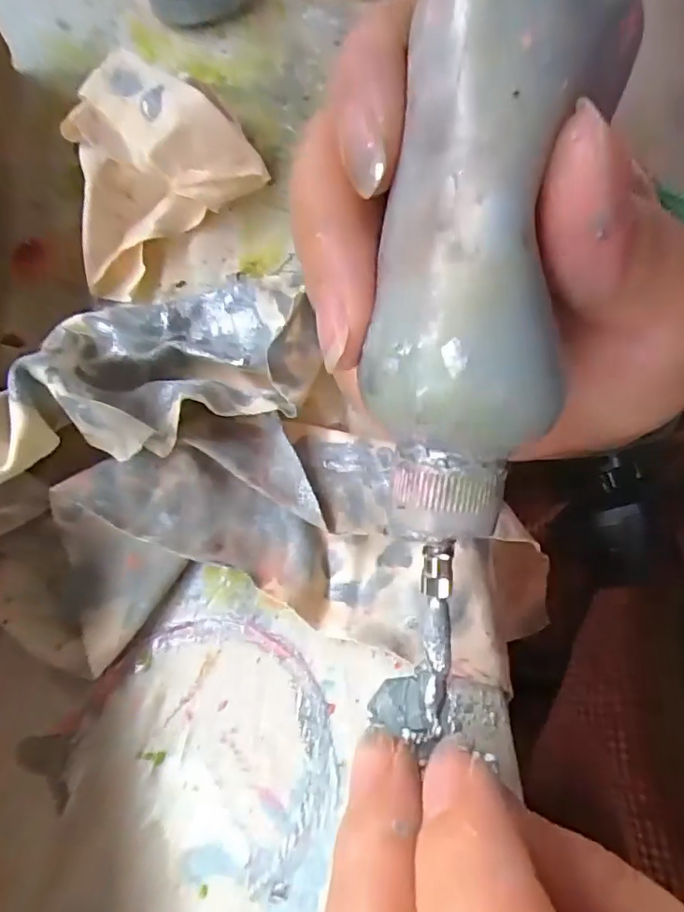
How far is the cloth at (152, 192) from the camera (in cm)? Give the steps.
Edge pixels: (90, 292), (247, 138)
Physical span ≈ 7.5 cm
Span in pixels = √((247 - 90)² + (292 - 138)²) = 220 px
Focal length ≈ 560 px
Depth = focal length × physical span / span in pixels = 560 × 7.5 / 220 = 19.1 cm
